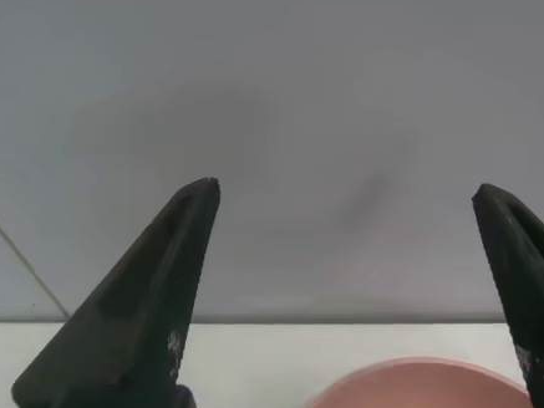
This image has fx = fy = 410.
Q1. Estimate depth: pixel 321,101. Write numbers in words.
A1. sixteen centimetres

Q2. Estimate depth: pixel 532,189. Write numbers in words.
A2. nineteen centimetres

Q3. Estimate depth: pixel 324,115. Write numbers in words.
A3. sixteen centimetres

